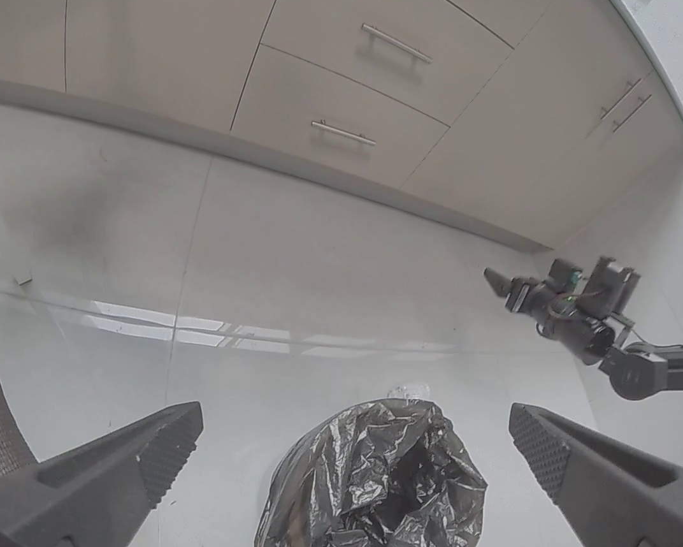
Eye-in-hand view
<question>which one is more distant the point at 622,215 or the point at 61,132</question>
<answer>The point at 622,215.</answer>
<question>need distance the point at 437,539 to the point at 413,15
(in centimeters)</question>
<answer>77.0 centimeters.</answer>
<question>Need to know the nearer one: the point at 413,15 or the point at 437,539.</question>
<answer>The point at 437,539.</answer>
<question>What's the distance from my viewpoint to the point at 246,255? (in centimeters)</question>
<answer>67.3 centimeters.</answer>
